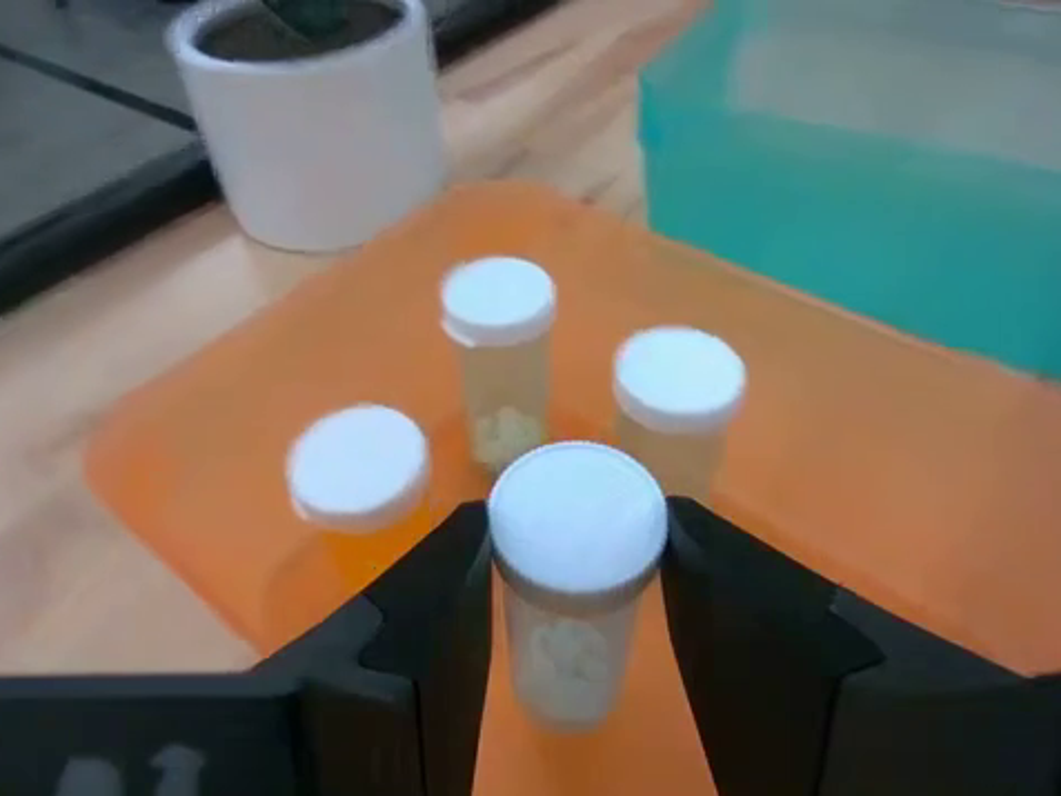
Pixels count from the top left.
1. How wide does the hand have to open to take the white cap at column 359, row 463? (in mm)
approx. 26 mm
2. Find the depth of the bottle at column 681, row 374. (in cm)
approx. 14.7 cm
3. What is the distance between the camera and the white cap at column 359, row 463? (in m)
approx. 0.136 m
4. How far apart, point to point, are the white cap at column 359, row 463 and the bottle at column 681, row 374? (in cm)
approx. 6.7 cm
